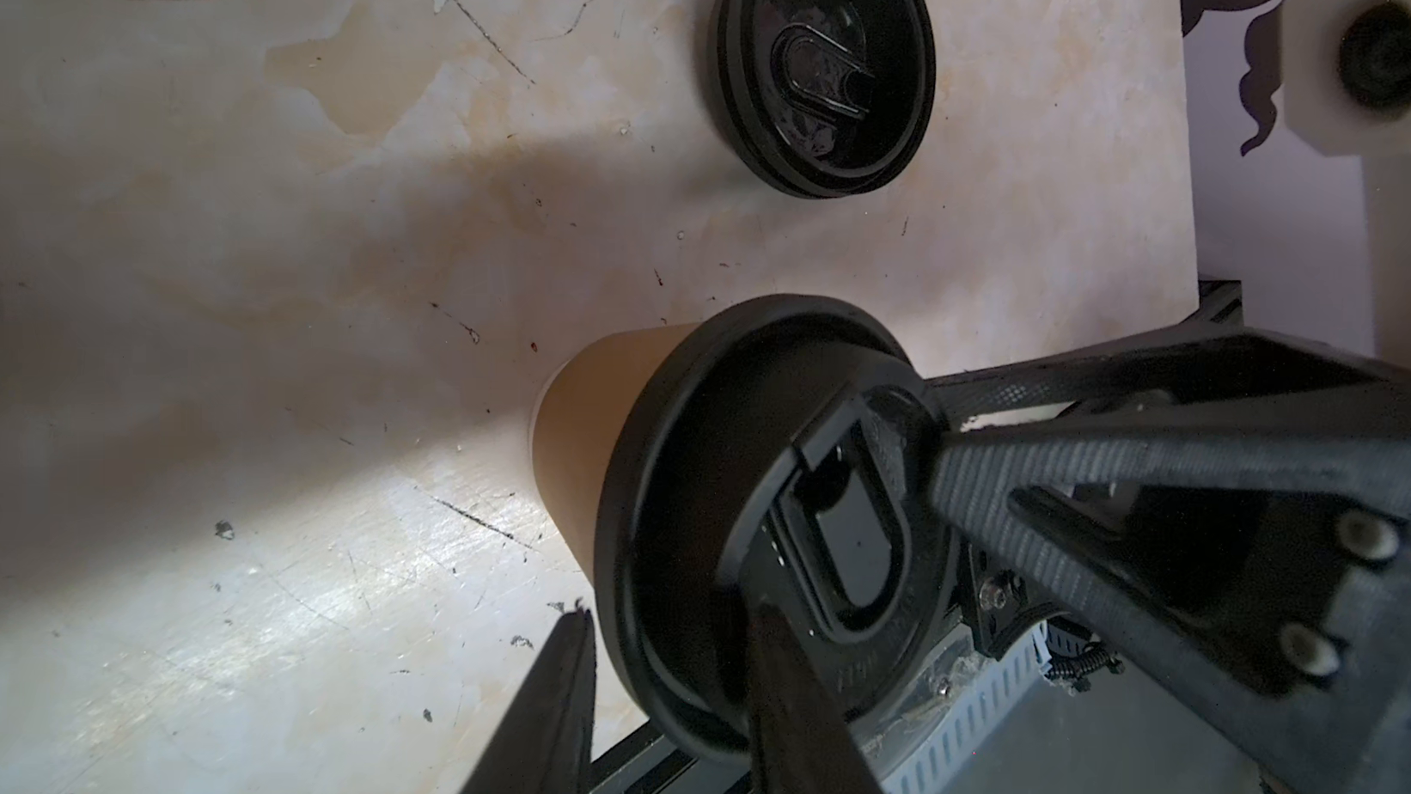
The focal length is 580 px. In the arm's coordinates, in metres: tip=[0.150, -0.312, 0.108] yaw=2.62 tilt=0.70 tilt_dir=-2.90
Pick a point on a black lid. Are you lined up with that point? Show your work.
Black lid: at (688, 468)
Going straight down, the gripper lands at: (657, 643)
Offset right in the picture ≈ 0.006 m
Offset up in the picture ≈ 0.026 m
Picture right, in the arm's axes = (cos(yaw), sin(yaw)) = (cos(2.62), sin(2.62)) = (-0.867, 0.498)
Picture up, in the arm's axes = (-sin(yaw), cos(yaw)) = (-0.498, -0.867)
Move = offset right × picture right + offset up × picture up = 0.006 × (-0.867, 0.498) + 0.026 × (-0.498, -0.867) = (-0.018, -0.020) m
New position = tip + move = (0.150, -0.312) + (-0.018, -0.020) = (0.132, -0.332) m
Distance to move = √((-0.018)² + (-0.020)²) = 0.027 m
Lined up (within 0.02 m)? 0.027 ≥ 0.02, so no
